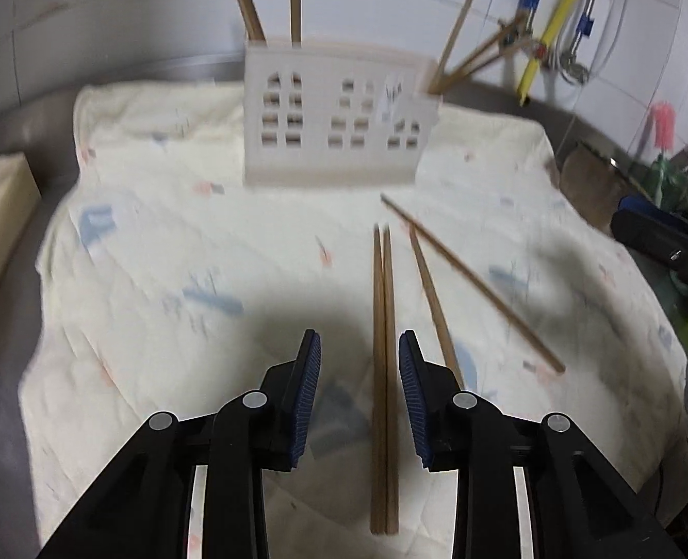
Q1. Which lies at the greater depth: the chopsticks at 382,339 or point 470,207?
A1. Point 470,207.

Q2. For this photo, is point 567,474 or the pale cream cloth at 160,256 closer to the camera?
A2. Point 567,474.

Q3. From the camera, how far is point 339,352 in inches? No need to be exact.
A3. 8 inches.

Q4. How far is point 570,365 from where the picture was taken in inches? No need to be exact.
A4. 8 inches.

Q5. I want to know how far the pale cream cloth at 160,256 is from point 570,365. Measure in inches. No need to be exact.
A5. 14 inches.

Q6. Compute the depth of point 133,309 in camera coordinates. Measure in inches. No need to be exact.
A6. 7 inches.

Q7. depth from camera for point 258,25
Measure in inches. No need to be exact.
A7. 7 inches.

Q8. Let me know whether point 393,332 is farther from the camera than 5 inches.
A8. Yes.

